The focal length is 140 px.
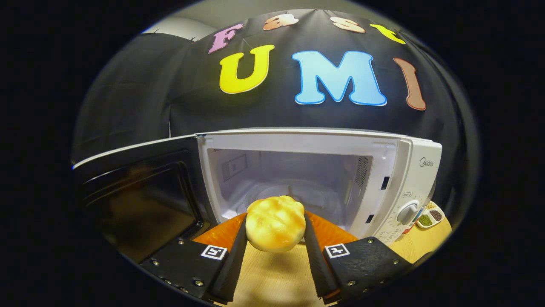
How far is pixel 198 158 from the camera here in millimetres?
213

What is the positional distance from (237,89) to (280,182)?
494 millimetres

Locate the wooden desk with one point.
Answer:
(272, 277)

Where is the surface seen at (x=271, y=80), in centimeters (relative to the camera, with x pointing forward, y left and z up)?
(48.7, 2.0, 36.7)

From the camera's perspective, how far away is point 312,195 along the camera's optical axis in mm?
361

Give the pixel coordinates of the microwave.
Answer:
(324, 179)

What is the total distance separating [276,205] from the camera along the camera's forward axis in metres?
0.12

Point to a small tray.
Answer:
(431, 216)

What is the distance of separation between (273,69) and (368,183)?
58.0cm

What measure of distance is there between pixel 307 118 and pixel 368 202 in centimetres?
40.0

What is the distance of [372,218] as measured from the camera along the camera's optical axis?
0.532 feet

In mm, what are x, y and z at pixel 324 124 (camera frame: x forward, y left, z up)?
(463, -171, 140)

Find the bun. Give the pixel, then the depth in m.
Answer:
(276, 223), 0.104 m

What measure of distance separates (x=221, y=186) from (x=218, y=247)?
22.4 cm

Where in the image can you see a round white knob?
[408, 212]

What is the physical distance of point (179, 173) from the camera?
0.18m

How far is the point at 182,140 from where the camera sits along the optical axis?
17.6 cm

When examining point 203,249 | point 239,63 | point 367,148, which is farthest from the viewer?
point 239,63

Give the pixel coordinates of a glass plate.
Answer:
(298,193)

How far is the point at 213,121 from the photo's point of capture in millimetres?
615

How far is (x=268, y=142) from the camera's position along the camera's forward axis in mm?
168

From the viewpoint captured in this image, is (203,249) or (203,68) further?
(203,68)

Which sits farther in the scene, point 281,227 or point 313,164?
point 313,164
